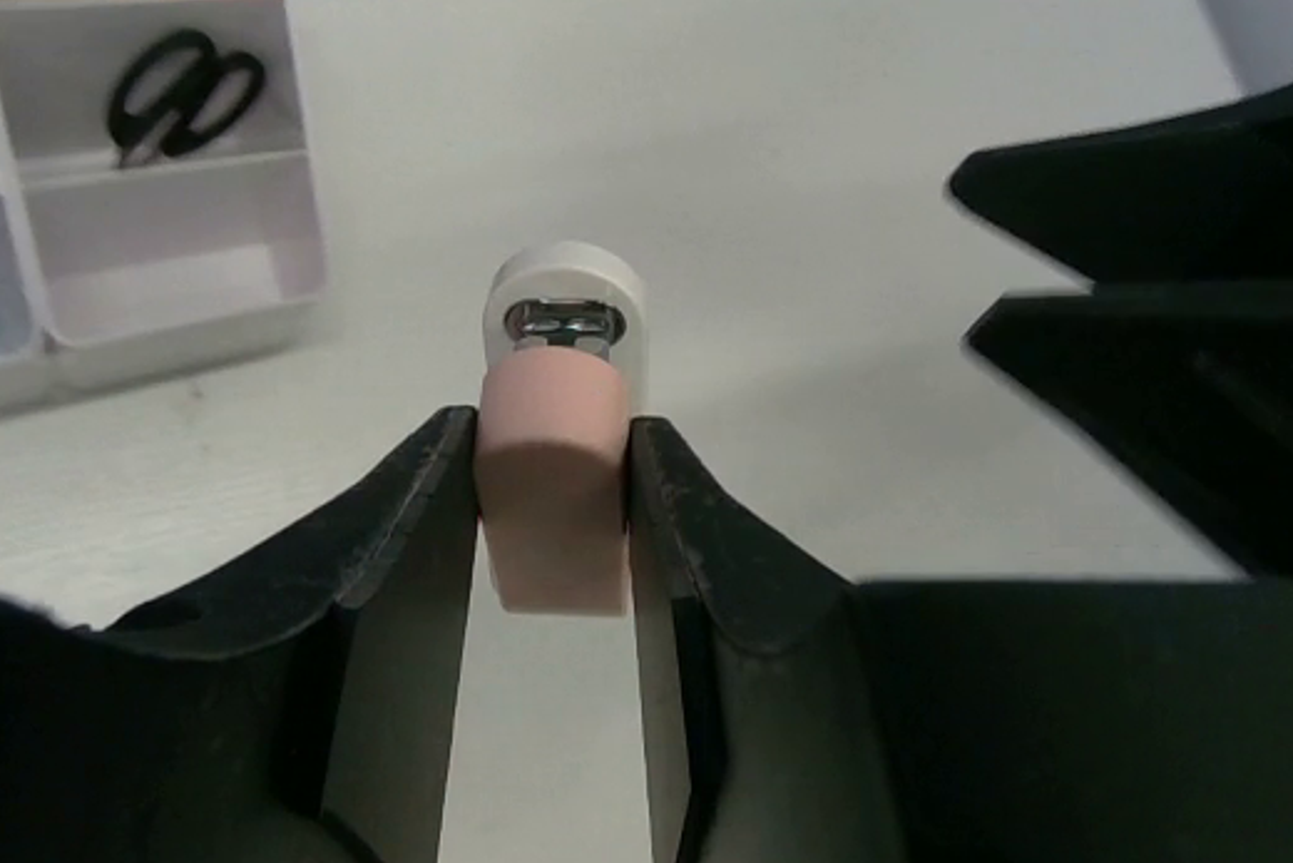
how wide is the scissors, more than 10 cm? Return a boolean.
False
